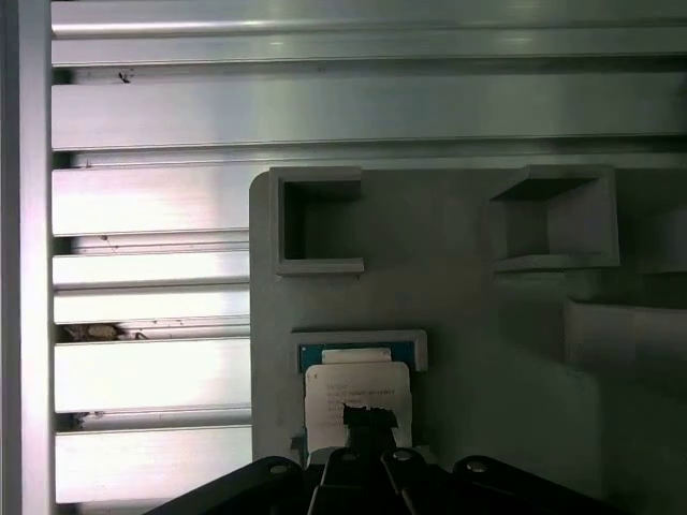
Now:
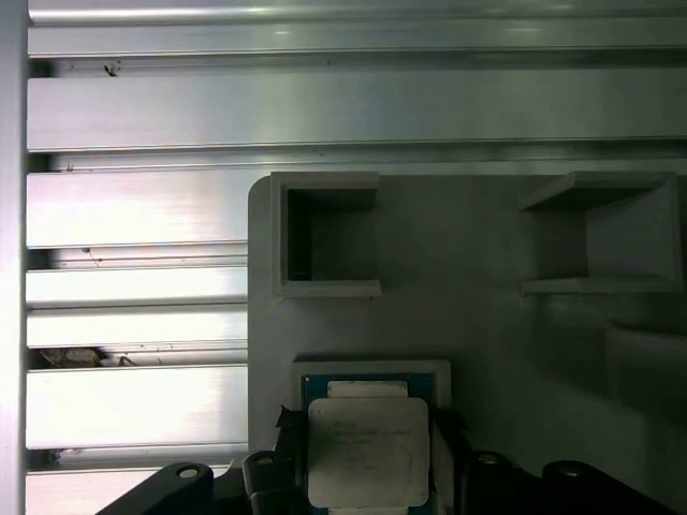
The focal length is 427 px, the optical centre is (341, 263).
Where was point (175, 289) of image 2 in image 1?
[184, 271]
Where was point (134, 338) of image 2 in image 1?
[147, 315]
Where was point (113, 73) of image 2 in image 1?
[126, 80]
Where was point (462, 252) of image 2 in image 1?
[437, 237]
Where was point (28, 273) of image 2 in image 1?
[54, 258]
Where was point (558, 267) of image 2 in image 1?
[522, 249]
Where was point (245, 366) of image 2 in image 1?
[247, 338]
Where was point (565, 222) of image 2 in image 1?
[527, 210]
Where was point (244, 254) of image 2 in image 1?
[245, 240]
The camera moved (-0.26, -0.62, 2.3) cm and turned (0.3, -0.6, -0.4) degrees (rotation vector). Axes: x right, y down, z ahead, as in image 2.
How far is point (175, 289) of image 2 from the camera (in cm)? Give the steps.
Match in image 1: (184, 271)
Lens distortion: small
Corrected for the turn = (184, 271) rotated by (-0.3, 0.6, 0.4) degrees = (189, 272)
Parallax in y = 272 − 289 = -17 px
Pixels from centre = 272 − 263 = 9 px
Depth = (focal length × move down − pixels from centre × move ahead) ÷ parallax = (427 × (-0.62) − 9 × 2.3) ÷ (-17) = (-264.74 − 20.7) ÷ (-17) = -285.44 ÷ (-17) = 16.8 cm
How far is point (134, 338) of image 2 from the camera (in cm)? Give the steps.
Match in image 1: (147, 315)
Lens distortion: small
Corrected for the turn = (147, 315) rotated by (-0.3, 0.6, 0.4) degrees = (152, 316)
Parallax in y = 316 − 338 = -22 px
Pixels from centre = 316 − 263 = 53 px
Depth = (focal length × move down − pixels from centre × move ahead) ÷ parallax = (427 × (-0.62) − 53 × 2.3) ÷ (-22) = (-264.74 − 121.9) ÷ (-22) = -386.64 ÷ (-22) = 17.6 cm
